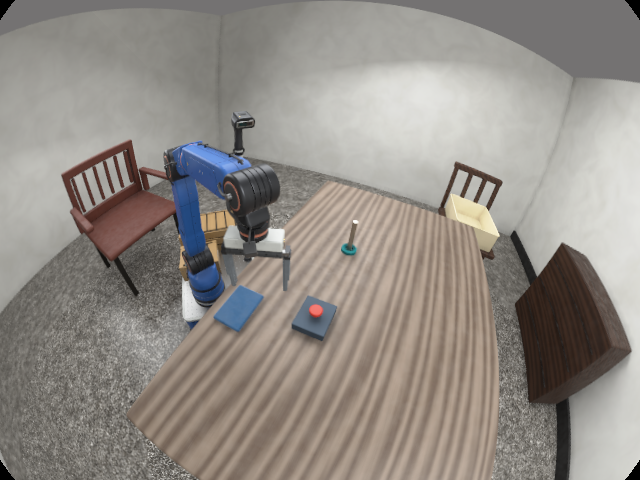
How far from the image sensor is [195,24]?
6.978 feet

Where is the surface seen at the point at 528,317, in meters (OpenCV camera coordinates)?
(1.939, 0.721, 1.479)

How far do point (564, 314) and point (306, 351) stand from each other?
1.96 metres

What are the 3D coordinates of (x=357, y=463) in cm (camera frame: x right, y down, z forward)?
(9.6, 57.3, 40.0)

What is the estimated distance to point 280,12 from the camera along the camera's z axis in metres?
2.22

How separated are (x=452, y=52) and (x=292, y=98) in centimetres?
234.4

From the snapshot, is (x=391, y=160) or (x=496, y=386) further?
(x=391, y=160)

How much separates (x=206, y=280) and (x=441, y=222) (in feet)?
4.73

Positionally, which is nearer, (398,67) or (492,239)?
(492,239)

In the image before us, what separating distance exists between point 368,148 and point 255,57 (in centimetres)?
232.1

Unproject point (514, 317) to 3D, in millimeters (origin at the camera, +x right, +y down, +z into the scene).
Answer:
(1923, 766, 1662)

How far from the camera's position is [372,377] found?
1.996ft

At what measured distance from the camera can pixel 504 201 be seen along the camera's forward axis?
2.64 m

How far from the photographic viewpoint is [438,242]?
1184 mm

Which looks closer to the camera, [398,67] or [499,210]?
[398,67]

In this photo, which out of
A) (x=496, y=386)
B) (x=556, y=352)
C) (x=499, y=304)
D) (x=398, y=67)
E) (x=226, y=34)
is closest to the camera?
(x=496, y=386)

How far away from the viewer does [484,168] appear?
2.55 meters

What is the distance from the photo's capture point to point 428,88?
229.9cm

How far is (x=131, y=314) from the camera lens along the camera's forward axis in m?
1.34

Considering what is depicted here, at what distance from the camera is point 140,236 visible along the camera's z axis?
4.515 feet

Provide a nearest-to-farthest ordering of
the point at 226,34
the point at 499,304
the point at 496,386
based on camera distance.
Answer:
1. the point at 496,386
2. the point at 499,304
3. the point at 226,34

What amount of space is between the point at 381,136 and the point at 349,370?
3.02m

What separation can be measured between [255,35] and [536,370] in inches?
205.66
